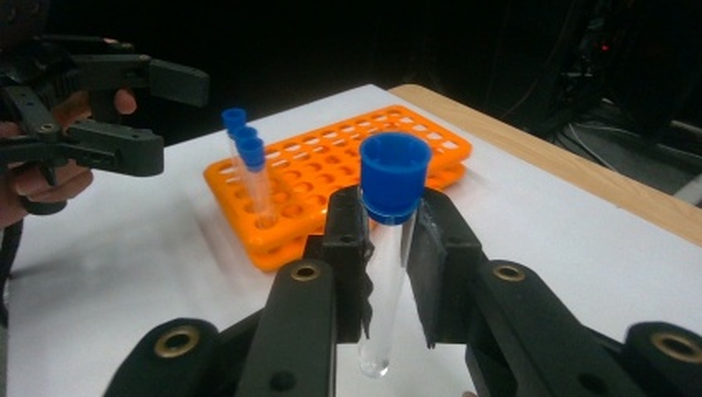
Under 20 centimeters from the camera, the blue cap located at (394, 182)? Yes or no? Yes.
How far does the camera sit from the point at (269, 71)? 117.9 centimeters.
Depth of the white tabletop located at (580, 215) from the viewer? 35.0 centimeters.
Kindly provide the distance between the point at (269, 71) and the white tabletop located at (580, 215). 105.6 centimeters.
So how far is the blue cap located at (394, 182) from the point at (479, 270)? 2.3 centimeters.
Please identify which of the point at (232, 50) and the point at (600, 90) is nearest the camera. The point at (232, 50).
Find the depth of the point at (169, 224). 35.0 centimeters.
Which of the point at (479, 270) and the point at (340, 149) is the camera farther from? The point at (340, 149).
